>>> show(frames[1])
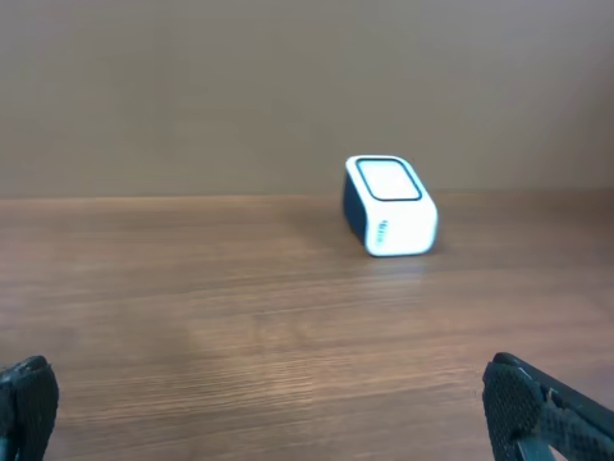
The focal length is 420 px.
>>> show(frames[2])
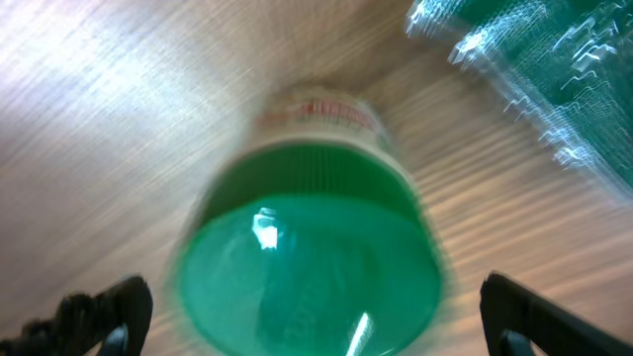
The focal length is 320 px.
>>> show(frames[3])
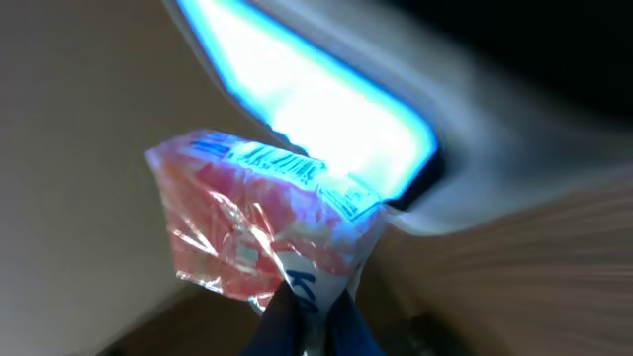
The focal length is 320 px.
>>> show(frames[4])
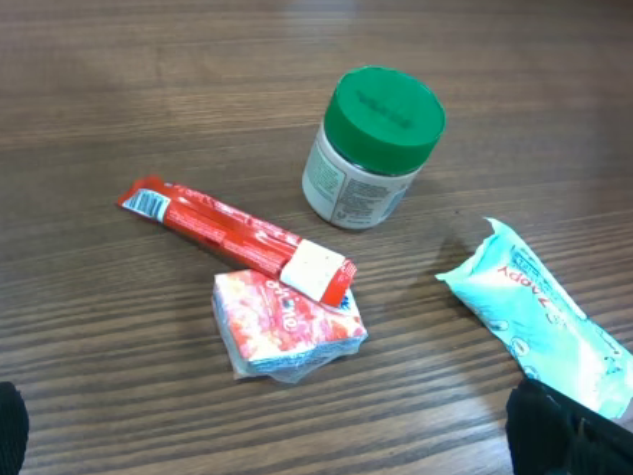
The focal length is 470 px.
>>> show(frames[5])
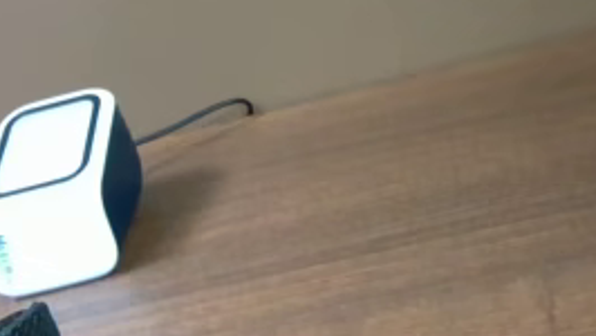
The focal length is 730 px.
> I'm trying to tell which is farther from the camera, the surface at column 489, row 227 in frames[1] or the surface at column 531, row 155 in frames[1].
surface at column 531, row 155 in frames[1]
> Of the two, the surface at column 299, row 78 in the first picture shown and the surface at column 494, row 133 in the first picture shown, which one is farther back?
surface at column 494, row 133 in the first picture shown
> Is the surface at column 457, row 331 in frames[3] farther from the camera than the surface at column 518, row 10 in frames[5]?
No
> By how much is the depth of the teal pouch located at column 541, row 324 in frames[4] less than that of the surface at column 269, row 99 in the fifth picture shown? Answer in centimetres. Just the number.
36
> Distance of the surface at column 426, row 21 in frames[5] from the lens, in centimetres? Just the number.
60
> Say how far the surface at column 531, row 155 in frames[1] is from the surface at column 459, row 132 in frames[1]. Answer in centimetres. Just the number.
15
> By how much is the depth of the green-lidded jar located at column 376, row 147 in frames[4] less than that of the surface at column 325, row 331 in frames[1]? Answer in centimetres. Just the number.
12
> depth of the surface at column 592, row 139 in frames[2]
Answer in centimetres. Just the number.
14
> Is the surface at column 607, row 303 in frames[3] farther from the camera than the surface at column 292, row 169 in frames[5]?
No
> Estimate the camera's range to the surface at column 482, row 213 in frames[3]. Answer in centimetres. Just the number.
19
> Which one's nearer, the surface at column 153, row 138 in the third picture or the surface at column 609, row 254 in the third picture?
surface at column 609, row 254 in the third picture
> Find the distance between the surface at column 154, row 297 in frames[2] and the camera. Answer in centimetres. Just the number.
19
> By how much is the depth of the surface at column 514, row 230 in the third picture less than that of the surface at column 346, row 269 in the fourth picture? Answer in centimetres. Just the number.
8
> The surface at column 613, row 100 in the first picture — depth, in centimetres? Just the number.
72
